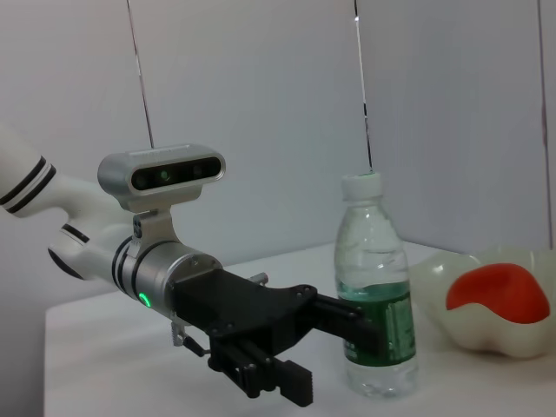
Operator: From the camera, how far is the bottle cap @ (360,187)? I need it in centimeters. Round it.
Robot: About 40 centimeters.
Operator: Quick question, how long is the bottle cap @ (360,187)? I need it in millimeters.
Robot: About 31 millimeters.
